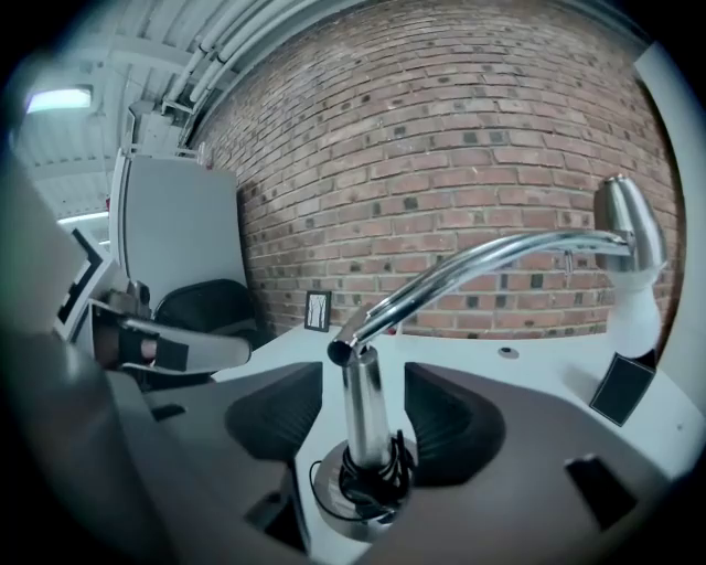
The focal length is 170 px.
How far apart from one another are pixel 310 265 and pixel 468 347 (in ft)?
1.96

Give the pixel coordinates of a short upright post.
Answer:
(364, 414)

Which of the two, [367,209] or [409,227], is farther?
[367,209]

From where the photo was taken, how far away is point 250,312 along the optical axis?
0.68 metres

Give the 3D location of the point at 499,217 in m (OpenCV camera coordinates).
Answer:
(0.380, -0.172, 0.349)

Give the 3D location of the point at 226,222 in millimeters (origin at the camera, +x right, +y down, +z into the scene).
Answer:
(-596, -275, 626)

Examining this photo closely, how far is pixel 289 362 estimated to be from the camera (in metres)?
0.44

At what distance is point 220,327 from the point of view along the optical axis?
1.823ft

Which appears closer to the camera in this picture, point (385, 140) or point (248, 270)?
point (385, 140)

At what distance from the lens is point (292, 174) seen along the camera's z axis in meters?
0.58

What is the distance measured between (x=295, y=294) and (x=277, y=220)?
33.4 cm

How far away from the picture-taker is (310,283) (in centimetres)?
65.3

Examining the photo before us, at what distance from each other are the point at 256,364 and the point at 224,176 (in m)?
0.83

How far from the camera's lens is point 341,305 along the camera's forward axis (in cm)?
61.2

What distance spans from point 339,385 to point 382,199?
1.694ft

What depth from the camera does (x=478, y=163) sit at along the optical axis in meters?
0.34

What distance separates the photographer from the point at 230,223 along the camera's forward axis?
642mm

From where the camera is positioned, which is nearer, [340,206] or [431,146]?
[431,146]
